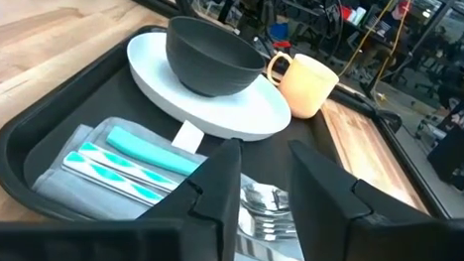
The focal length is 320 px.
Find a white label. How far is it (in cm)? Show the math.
Location: (188, 137)
Endpoints: (178, 132), (199, 142)
Size in the image = sqrt((199 - 178)^2 + (142 - 132)^2) = 23 px
Actual size ≈ 2.6 cm
Depth = focal length * actual size / size in the image = 320 * 2.6 / 23 = 36.2 cm
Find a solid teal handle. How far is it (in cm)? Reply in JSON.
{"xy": [143, 151], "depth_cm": 31.0}
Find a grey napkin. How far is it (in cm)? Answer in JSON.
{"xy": [87, 197], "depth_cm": 23.5}
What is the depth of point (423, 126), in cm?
364.0
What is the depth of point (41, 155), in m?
0.265
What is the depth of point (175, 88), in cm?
44.3
